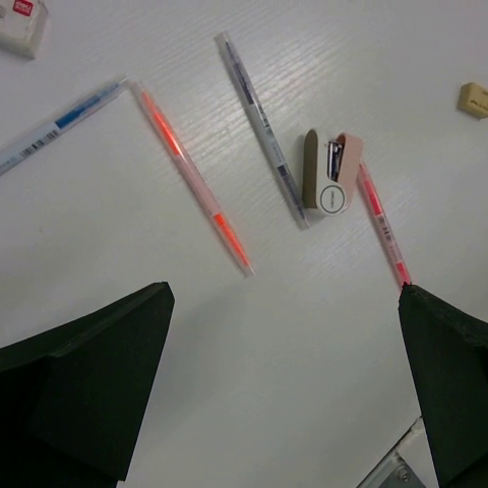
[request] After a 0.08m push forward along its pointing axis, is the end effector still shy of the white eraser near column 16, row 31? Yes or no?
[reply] yes
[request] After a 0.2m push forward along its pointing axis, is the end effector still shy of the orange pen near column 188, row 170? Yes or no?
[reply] no
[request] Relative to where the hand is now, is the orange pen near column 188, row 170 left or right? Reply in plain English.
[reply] Left for the orange pen near column 188, row 170.
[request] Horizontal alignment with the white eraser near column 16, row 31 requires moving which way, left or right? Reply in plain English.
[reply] I'd say left.
